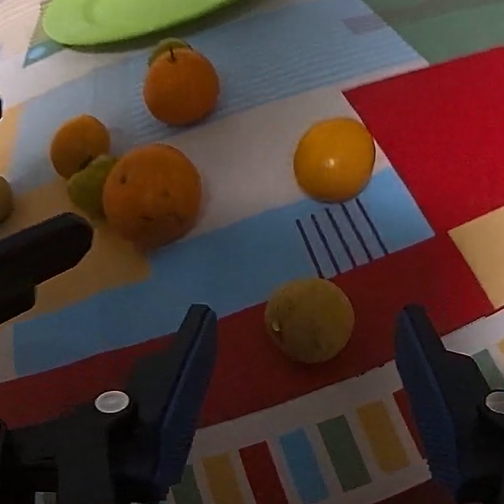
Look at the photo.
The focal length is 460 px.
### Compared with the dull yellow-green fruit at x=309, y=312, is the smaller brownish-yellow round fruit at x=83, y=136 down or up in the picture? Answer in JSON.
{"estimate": "up"}

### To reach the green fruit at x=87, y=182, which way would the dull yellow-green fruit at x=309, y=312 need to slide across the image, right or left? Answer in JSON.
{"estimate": "left"}

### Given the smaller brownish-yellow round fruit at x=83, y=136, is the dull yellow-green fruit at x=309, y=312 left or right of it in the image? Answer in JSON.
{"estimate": "right"}

